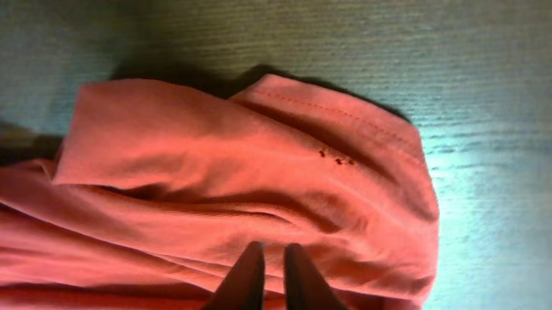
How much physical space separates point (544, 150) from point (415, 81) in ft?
0.262

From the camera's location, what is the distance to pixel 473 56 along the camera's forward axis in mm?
120

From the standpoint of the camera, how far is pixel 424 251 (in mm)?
165

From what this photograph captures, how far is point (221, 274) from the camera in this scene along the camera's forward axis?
0.178 metres

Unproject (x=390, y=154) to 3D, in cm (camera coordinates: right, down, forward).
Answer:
(5.8, 0.0, 13.9)

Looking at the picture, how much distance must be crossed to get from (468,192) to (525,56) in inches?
2.83

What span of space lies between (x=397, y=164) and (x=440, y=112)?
0.032m

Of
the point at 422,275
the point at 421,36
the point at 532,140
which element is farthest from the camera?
the point at 422,275

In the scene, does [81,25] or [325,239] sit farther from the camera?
[325,239]

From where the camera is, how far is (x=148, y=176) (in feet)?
0.453

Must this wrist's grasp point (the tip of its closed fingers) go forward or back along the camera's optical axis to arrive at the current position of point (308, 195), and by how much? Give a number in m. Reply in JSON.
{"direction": "forward", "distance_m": 0.057}

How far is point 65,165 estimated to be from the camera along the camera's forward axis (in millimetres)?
130

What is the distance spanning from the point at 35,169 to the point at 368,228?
0.186 meters

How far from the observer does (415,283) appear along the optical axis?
0.177 meters

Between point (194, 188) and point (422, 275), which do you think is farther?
point (422, 275)

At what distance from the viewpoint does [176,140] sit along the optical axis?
0.410 feet

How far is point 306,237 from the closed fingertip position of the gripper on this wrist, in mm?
73

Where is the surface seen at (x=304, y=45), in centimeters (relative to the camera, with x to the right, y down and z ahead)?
(1.4, -4.7, 12.0)

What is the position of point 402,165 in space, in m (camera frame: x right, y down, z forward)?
(0.065, 0.006, 0.140)

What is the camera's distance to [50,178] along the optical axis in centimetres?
13.7

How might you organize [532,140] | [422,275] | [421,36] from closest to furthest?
[421,36]
[532,140]
[422,275]

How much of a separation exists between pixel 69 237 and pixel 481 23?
0.233m

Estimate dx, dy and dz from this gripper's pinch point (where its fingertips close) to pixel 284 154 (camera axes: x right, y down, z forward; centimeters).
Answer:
(0.5, -3.5, 3.9)

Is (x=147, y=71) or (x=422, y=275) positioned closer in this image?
(x=147, y=71)

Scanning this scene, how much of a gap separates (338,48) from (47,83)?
138 mm

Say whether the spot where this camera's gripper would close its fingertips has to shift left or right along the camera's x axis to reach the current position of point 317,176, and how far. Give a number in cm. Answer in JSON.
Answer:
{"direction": "right", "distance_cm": 2.3}

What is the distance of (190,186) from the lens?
0.147 meters
